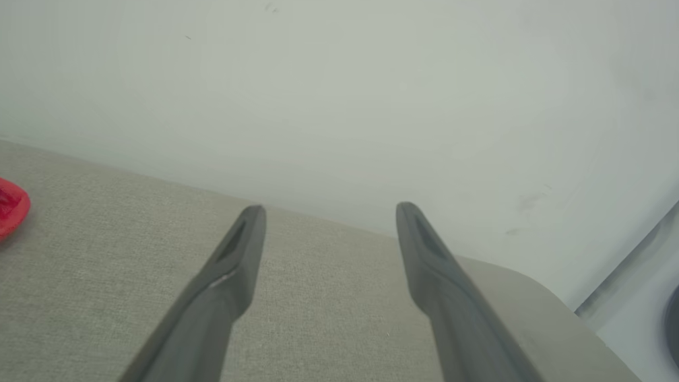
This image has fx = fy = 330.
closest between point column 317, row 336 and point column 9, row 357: point column 9, row 357
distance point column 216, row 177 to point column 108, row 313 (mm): 414
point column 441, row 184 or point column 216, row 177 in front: point column 216, row 177
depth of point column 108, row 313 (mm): 238
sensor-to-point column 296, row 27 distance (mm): 545
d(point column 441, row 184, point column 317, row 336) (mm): 540
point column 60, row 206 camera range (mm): 312
